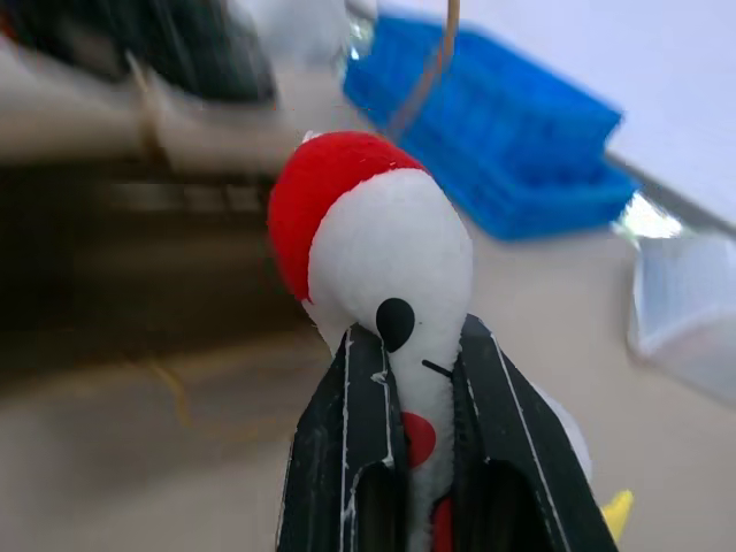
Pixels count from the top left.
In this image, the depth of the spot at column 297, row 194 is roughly 89 mm.
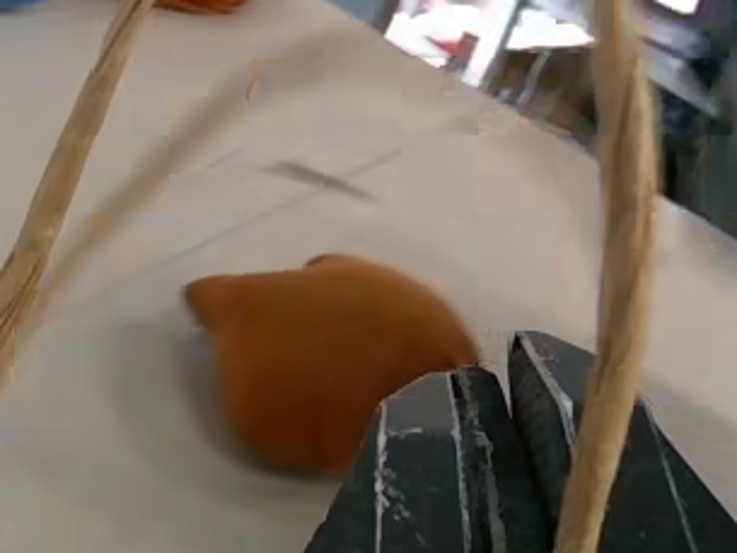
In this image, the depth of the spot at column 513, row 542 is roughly 64 mm.
